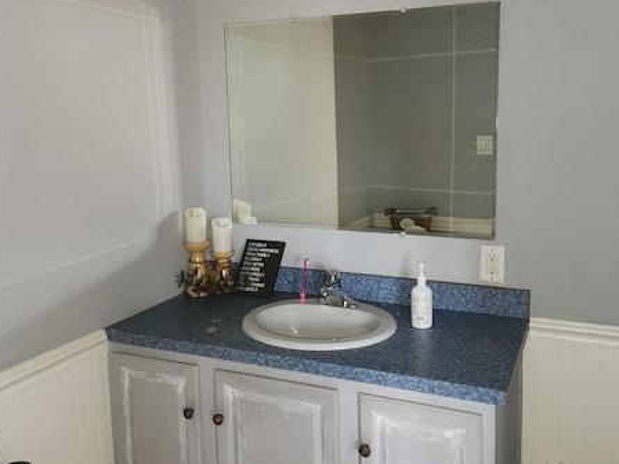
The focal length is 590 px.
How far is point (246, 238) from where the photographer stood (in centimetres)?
225

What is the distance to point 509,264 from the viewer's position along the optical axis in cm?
183

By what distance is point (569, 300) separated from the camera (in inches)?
69.3

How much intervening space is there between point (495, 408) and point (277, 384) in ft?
1.92

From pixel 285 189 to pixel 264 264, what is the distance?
283 mm

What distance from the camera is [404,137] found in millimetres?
1910

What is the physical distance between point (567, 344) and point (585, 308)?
0.12 m

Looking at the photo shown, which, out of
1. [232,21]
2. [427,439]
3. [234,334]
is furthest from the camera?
[232,21]

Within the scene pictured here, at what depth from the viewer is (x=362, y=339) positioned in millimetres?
1668

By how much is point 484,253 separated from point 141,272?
44.6 inches

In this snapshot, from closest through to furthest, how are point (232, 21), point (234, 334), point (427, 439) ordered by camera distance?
point (427, 439) → point (234, 334) → point (232, 21)

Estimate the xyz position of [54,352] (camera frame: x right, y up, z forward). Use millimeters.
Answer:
(-720, -339, 1724)

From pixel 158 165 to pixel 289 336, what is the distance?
757 millimetres

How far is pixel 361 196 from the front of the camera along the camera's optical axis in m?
2.03

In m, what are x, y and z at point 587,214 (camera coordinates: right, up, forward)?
(0.81, 0.05, 1.69)

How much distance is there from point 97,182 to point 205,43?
705mm

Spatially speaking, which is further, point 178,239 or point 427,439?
point 178,239

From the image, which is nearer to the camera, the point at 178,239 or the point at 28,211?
the point at 28,211

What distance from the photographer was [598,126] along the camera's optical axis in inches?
64.4

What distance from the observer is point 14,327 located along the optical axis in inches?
63.6

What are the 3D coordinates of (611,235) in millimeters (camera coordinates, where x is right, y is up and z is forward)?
(874, -10, 1676)

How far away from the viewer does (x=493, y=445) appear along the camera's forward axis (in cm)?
143

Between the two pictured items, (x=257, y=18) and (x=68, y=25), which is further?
(x=257, y=18)
